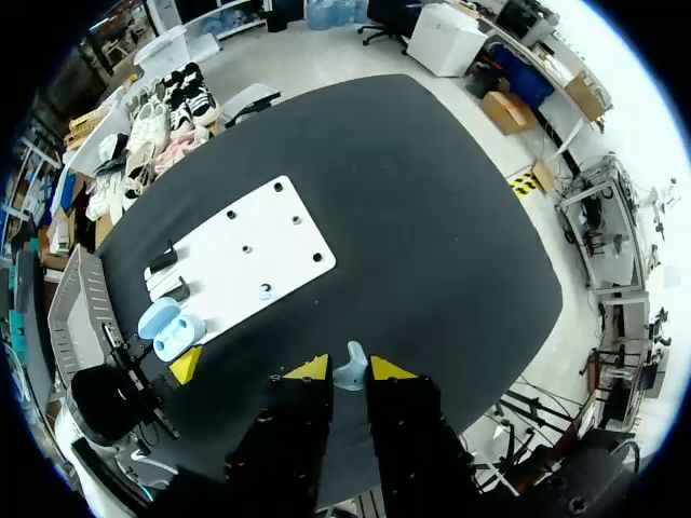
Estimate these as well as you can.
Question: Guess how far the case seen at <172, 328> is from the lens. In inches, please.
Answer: That's 5.3 inches.

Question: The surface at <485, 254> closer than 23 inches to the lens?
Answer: Yes

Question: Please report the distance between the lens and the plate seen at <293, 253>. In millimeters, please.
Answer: Its depth is about 300 millimeters.

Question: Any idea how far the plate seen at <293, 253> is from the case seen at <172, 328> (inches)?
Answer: Around 7.5 inches.

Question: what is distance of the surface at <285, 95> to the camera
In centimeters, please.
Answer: Around 120.3 centimeters.

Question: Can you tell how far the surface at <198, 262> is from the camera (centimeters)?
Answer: 28.5 centimeters from the camera.

